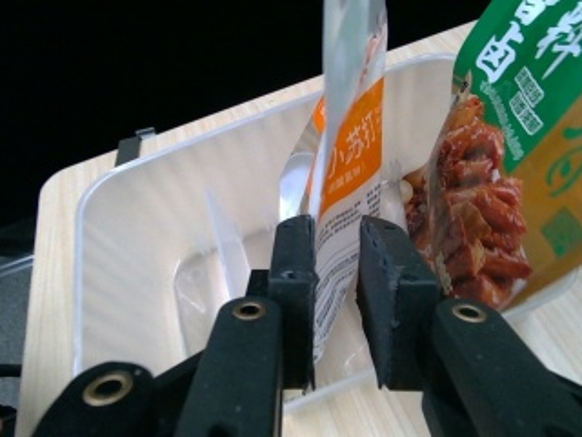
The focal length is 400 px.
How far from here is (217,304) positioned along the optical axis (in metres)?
0.268

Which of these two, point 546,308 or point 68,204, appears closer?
point 546,308

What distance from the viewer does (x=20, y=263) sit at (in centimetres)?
114.1

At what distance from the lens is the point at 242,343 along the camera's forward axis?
0.061 meters

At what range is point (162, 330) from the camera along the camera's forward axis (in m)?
0.253

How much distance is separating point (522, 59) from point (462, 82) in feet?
0.140

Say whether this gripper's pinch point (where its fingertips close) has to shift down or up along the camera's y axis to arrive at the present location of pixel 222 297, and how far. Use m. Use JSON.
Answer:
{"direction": "down", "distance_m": 0.047}

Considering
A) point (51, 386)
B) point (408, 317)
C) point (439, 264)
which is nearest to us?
point (408, 317)

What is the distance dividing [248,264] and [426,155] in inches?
5.98

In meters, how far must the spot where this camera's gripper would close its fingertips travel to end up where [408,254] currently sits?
0.032

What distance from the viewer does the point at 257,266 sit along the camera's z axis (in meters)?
0.279

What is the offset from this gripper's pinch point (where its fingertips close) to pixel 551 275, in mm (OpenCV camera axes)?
(76, 12, 17)

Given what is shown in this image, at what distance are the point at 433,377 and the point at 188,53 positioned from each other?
86.4cm

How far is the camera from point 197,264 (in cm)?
28.8

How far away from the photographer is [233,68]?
872 mm

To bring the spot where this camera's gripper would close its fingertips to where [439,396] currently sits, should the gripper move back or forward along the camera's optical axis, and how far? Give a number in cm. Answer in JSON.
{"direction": "back", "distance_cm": 4.4}

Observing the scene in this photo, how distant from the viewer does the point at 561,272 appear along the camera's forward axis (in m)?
0.126

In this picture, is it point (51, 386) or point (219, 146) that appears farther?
point (51, 386)

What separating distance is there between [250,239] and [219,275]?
0.113 ft

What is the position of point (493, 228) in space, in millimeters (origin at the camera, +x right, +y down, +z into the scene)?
(85, 4, 165)

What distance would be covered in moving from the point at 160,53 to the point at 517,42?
0.761m

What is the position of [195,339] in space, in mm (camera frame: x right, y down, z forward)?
(-62, 78, 257)

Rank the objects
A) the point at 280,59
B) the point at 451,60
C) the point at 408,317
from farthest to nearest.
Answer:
the point at 280,59 → the point at 451,60 → the point at 408,317

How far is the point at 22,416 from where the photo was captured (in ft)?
0.824

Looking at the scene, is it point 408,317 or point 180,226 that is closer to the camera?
point 408,317

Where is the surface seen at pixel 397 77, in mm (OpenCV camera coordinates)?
(64, -85, 236)

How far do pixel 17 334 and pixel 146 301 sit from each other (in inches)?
39.77
